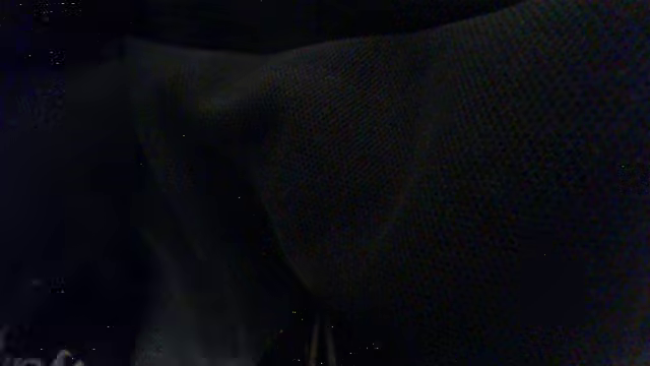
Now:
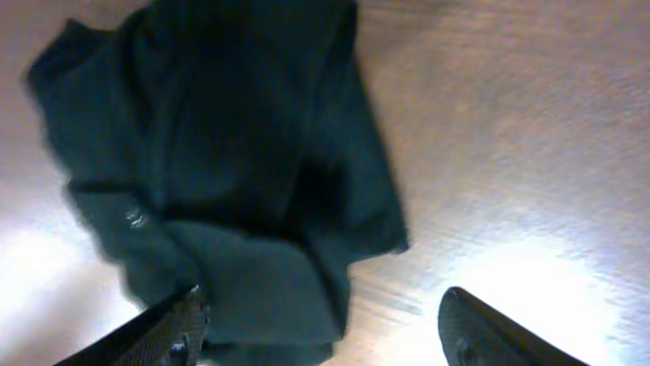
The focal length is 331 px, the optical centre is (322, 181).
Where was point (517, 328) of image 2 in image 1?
on the gripper
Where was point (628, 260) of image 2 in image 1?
out of view
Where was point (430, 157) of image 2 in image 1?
out of view
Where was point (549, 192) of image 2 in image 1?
out of view
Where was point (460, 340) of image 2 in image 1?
on the gripper
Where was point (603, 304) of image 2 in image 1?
out of view
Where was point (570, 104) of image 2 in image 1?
out of view
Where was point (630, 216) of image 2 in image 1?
out of view
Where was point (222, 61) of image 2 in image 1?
out of view
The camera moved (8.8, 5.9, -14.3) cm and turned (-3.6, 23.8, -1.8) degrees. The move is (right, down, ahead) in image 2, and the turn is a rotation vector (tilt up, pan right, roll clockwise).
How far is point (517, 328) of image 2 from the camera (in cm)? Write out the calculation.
Same point in image 1: it moves with the camera, so can't triangulate
Estimated depth ≈ 6.7 cm
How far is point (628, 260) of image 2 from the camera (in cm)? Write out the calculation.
Same point in image 1: out of view, so can't triangulate
Estimated depth ≈ 16.5 cm
